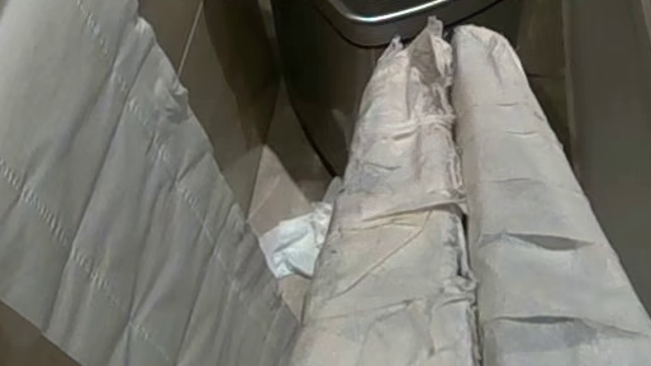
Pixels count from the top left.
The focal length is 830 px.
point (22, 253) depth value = 8.7 in
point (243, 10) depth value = 29.5 in
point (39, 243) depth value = 9.0 in
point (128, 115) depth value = 10.5 in
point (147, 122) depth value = 11.0 in
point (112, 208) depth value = 10.4 in
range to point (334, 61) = 25.8 in
